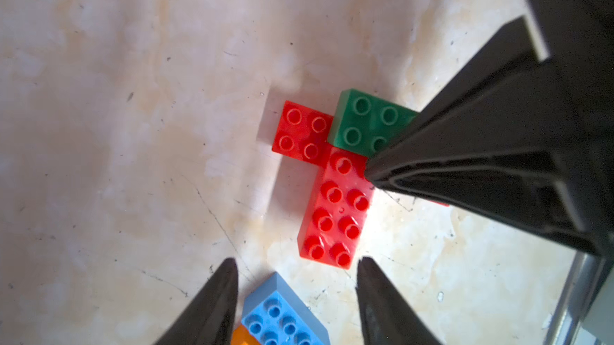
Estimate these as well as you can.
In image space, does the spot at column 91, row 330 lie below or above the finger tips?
Below
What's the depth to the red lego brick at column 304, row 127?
0.149 meters
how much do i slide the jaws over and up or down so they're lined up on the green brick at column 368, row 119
Right 0.041 meters / up 0.037 meters
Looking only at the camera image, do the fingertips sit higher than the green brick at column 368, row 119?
No
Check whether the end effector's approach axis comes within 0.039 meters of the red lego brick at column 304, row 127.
Yes
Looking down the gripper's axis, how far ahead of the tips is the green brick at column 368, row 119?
0.061 meters
